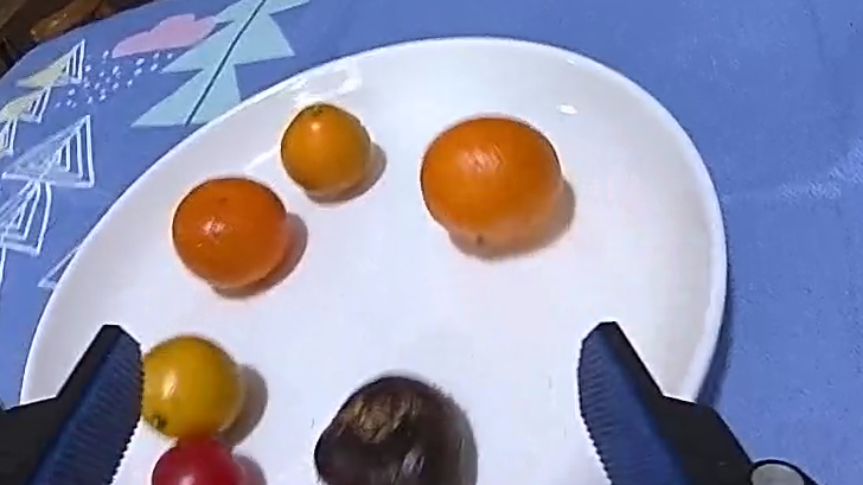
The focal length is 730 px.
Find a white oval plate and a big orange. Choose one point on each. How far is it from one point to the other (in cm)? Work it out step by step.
White oval plate: at (382, 298), depth ≈ 26.3 cm
Big orange: at (487, 174), depth ≈ 23.6 cm
Gap across the image ≈ 5.7 cm
Depth gap = 26.3 - 23.6 = 2.7 cm
Total distance = √(gap across the image² + depth gap²) = √(5.7² + 2.7²) = 6.3 cm
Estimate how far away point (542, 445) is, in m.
0.193
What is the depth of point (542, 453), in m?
0.191
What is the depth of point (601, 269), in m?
0.231
